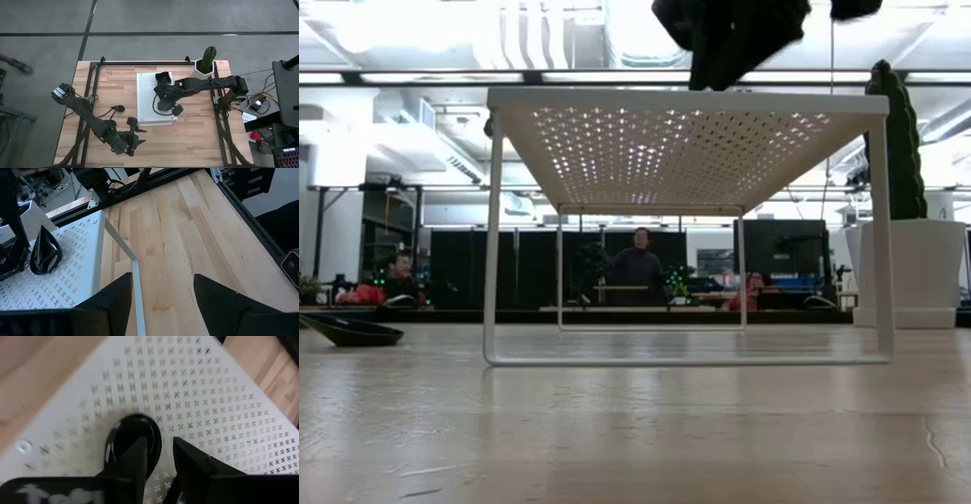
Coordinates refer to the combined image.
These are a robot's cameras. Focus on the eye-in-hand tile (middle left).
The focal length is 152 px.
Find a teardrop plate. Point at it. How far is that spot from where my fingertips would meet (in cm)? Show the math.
Where the fingertips would meet: at (164, 279), depth ~ 11.0 cm
Teardrop plate: at (44, 252), depth ~ 20.9 cm
Ahead = object depth - fingertip depth = 20.9 - 11.0 = 9.9 cm
Right of the fingertips ~ -15.8 cm
Down from the fingertips ~ -2.1 cm
Distance = sqrt(ahead**2 + right**2 + down**2) = sqrt(9.9**2 + (-15.8)**2 + (-2.1)**2) = 18.8 cm
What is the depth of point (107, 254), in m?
0.423
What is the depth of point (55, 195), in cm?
371.9
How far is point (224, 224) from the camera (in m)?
0.338
